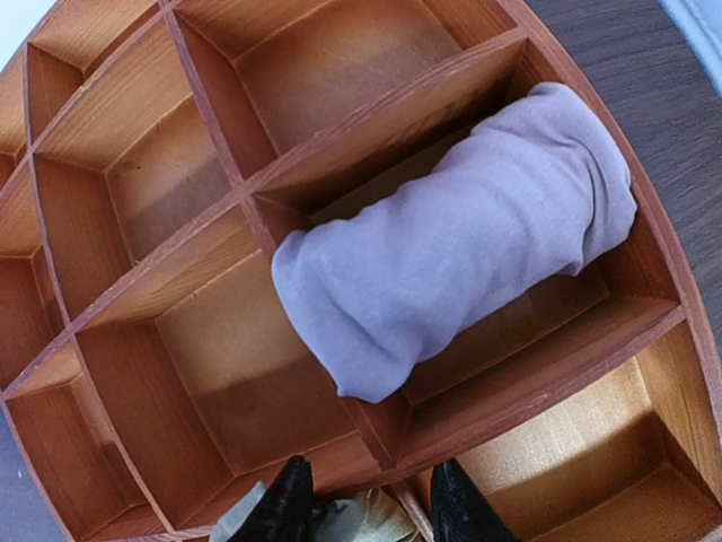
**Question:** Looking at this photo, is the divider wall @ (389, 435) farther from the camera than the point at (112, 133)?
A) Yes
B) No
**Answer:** B

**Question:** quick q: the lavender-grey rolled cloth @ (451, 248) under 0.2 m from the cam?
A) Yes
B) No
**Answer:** A

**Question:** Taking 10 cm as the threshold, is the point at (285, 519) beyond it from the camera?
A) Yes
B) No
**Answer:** B

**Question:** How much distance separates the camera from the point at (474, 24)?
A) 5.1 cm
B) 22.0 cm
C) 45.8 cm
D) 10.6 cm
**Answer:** D

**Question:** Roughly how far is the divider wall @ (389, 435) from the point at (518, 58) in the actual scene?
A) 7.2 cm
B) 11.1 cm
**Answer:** B

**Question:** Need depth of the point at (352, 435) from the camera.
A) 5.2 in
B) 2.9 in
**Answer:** A

